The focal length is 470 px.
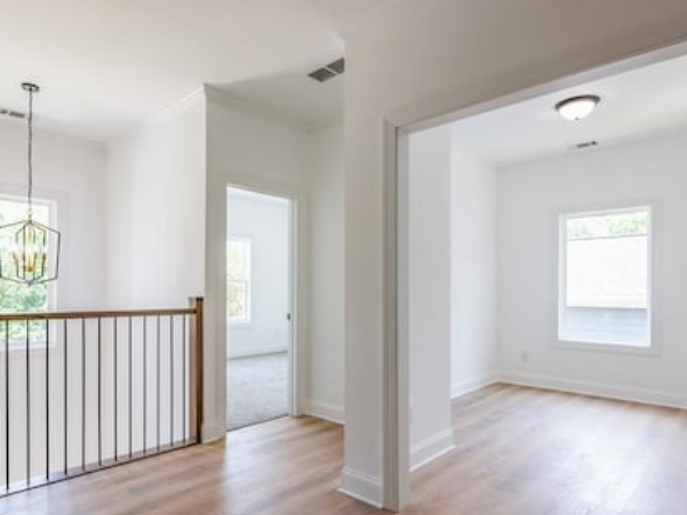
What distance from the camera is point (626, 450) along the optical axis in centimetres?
354

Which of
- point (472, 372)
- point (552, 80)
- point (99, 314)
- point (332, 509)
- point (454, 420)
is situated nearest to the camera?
point (552, 80)

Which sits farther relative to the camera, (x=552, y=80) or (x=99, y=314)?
(x=99, y=314)

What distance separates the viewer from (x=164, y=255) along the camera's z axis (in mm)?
4241

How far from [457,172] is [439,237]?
80.5 inches

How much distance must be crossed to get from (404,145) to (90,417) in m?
4.23

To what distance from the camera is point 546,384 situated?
567 cm

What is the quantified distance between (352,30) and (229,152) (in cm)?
159

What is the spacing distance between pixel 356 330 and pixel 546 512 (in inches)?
54.6

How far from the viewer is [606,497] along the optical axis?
2.76 metres

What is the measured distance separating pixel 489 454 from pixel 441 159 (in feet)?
7.21

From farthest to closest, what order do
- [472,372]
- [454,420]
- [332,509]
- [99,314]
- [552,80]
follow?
[472,372] → [454,420] → [99,314] → [332,509] → [552,80]

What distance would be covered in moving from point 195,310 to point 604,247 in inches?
178

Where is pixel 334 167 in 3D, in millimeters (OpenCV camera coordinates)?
(-100, -847, 4473)

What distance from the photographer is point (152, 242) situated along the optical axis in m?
4.41

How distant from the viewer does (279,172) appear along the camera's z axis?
171 inches

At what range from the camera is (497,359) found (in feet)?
19.9

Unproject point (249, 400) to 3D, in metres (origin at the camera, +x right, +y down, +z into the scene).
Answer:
(-1.05, 1.58, 5.08)

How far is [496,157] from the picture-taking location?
572 cm

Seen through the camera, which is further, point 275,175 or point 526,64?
point 275,175

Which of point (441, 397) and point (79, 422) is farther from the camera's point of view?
point (79, 422)

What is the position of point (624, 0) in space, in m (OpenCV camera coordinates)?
(1.06, -0.97, 1.88)

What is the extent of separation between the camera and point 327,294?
4456 mm
